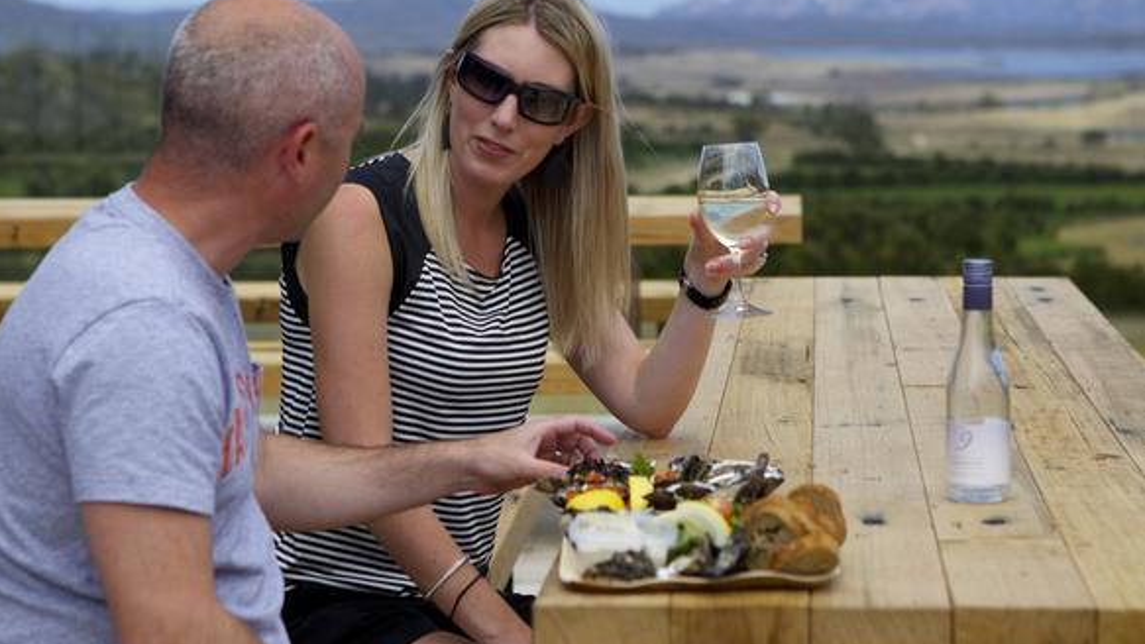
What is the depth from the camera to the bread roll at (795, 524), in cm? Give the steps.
Edges: (742, 529), (847, 529)
True size parallel to the image plane ≈ 9.7 cm
Size in pixels = 847 - 742 = 105 px
Focal length ≈ 1950 px
Distance = focal length × true size / size in pixels = 1950 × 9.7 / 105 = 180.1 cm
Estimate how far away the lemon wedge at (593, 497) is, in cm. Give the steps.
Edges: (567, 501), (624, 501)
True size parallel to the image plane ≈ 5.9 cm
Size in pixels = 624 - 567 = 57 px
Distance = focal length × true size / size in pixels = 1950 × 5.9 / 57 = 201.8 cm
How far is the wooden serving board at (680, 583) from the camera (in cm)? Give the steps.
Edges: (557, 563), (827, 585)
True size parallel to the image plane ≈ 24.7 cm
Size in pixels = √((827 - 557)² + (585 - 563)²) = 271 px
Distance = focal length × true size / size in pixels = 1950 × 24.7 / 271 = 177.7 cm
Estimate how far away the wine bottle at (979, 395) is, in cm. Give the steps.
Edges: (978, 256), (978, 502)
True size parallel to the image plane ≈ 26.3 cm
Size in pixels = 502 - 256 = 246 px
Distance = focal length × true size / size in pixels = 1950 × 26.3 / 246 = 208.5 cm
